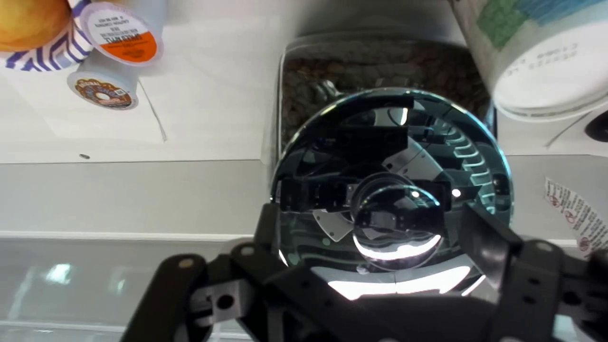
Which of the two, the surface at (151, 177) or the knob at pixel (398, 223), is further from the camera? Use a full sentence.
Comparing the knob at pixel (398, 223) and the surface at (151, 177), the more distant object is the surface at (151, 177).
Work out how much farther the surface at (172, 97) lies from the camera than the surface at (148, 291) does. Measure in inches. Use a full sentence.
In this image, the surface at (172, 97) is behind the surface at (148, 291) by roughly 9.9 inches.
What distance separates the surface at (448, 162) from the camera in inches? Use a full sentence.
Measured from the camera, the surface at (448, 162) is 6.7 inches away.
Find the distance between the surface at (145, 326) and the camera. Measure in inches. Use a full sentence.
In camera coordinates, the surface at (145, 326) has a depth of 3.3 inches.
Need the closer of the surface at (78, 103) and the surface at (359, 54) to the camera. Use a full sentence.
In the depth comparison of the surface at (78, 103) and the surface at (359, 54), the closer one is the surface at (359, 54).
Based on this photo, what's the distance between the knob at pixel (398, 223) and the surface at (78, 103) in inches? Use a full sentence.
Going straight from the knob at pixel (398, 223) to the surface at (78, 103) covers 14.0 inches.
Estimate the distance that separates the surface at (145, 326) and the surface at (448, 162). Measure in inches. Use a full sentence.
distance from the surface at (145, 326) to the surface at (448, 162) is roughly 5.7 inches
